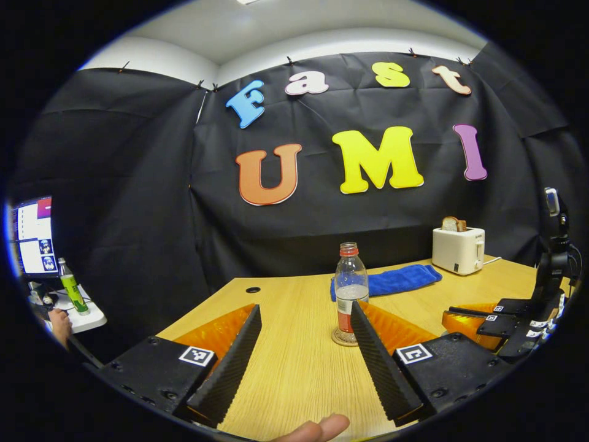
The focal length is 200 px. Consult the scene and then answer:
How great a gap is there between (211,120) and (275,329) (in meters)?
1.067

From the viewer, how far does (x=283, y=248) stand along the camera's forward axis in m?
0.721

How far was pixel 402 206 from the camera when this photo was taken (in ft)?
2.042

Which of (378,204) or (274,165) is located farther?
(274,165)

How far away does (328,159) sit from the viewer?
694mm

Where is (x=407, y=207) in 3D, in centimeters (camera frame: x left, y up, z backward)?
(-40.9, 5.6, -61.7)

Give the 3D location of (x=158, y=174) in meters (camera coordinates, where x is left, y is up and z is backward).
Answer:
(0.577, 0.224, -0.650)

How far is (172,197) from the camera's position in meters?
0.703

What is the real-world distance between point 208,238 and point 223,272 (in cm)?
18.1

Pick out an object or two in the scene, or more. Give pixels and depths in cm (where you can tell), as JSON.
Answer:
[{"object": "clear water bottle", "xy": [350, 288]}, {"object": "round coaster", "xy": [345, 337], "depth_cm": 26.8}, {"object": "wooden table", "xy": [285, 380]}, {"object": "green bottle", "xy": [72, 287]}, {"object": "monitor", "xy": [34, 236]}]

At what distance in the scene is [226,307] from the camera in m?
0.454

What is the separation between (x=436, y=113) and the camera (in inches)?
21.99

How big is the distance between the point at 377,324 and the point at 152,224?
797mm

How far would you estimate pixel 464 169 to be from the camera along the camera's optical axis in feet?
1.762

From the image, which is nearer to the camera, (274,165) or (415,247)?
(415,247)

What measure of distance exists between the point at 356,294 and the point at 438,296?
11.33 inches

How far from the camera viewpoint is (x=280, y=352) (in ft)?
0.849

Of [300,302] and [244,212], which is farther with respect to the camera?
[244,212]
